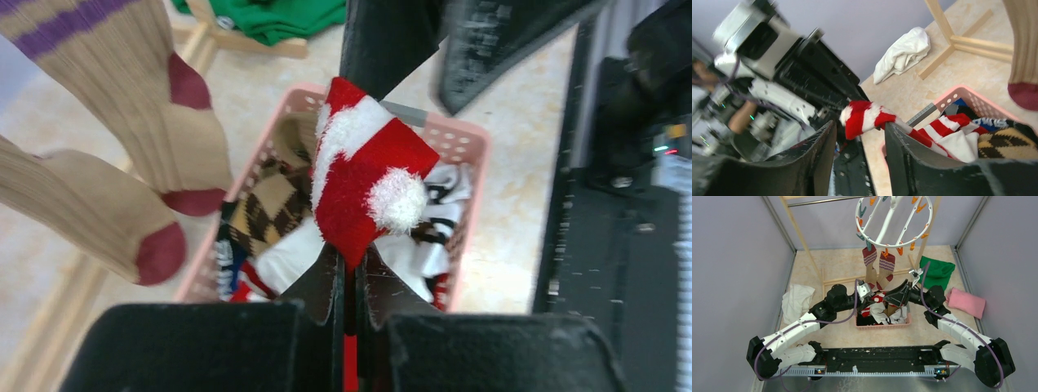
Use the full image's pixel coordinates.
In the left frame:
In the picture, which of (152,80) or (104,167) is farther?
(104,167)

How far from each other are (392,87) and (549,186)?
1.049 ft

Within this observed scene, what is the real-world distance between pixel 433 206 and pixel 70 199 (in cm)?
27.0

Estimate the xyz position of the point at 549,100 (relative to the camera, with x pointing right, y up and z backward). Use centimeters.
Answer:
(25.1, 12.1, -44.4)

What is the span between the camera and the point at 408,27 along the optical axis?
153 mm

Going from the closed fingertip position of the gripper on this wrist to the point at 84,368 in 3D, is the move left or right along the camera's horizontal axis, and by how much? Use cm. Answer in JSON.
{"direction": "left", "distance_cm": 2.3}

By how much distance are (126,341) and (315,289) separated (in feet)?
0.19

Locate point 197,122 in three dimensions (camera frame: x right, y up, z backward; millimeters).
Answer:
(-114, 54, -259)

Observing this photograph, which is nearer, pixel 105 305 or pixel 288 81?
pixel 105 305

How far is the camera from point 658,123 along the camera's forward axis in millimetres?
367

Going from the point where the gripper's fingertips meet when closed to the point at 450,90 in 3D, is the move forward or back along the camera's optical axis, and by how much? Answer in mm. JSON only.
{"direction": "back", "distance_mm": 50}

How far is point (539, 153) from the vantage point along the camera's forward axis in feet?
1.36

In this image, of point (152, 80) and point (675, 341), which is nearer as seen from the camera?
point (152, 80)

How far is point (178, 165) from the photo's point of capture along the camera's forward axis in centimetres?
28.2

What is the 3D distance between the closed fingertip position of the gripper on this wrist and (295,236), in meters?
0.12

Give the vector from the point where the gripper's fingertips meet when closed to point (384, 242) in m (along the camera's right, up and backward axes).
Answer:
(0.028, -0.021, -0.157)

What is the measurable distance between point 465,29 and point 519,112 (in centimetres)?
38.8

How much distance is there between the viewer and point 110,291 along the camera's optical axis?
366 millimetres

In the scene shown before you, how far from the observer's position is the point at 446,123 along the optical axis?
0.34m

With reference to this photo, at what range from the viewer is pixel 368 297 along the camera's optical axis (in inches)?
3.21

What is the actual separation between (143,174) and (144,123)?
0.207ft

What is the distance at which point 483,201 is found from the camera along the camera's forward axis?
391 mm

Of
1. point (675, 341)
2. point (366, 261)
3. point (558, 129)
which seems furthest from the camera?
point (558, 129)

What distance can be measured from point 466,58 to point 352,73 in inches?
2.04

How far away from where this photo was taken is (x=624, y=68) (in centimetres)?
44.9

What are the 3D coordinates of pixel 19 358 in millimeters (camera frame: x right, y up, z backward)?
(-288, -140, -303)

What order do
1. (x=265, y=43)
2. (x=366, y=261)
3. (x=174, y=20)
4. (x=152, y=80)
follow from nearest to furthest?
(x=366, y=261)
(x=152, y=80)
(x=265, y=43)
(x=174, y=20)
